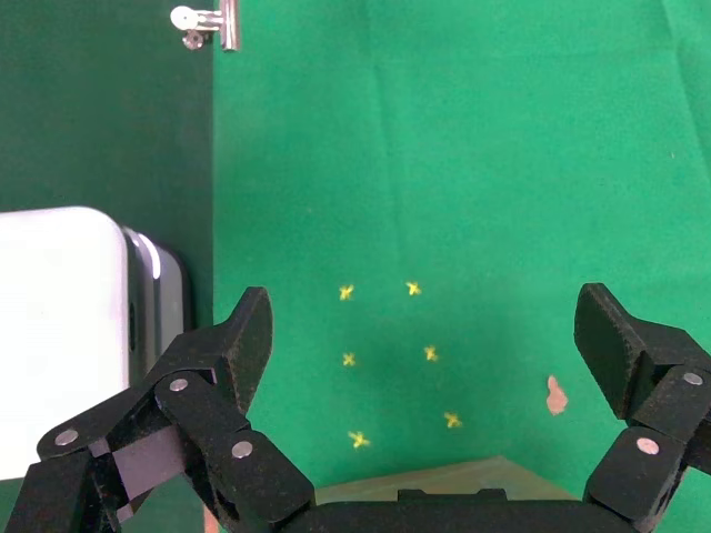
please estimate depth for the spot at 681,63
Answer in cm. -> It's about 46.4 cm away.
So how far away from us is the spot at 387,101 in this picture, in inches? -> Somewhere near 19.2 in.
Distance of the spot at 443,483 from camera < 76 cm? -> yes
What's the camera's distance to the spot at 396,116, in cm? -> Its depth is about 48.3 cm.
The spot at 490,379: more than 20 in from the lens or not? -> no
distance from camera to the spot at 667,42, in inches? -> About 18.5 in.
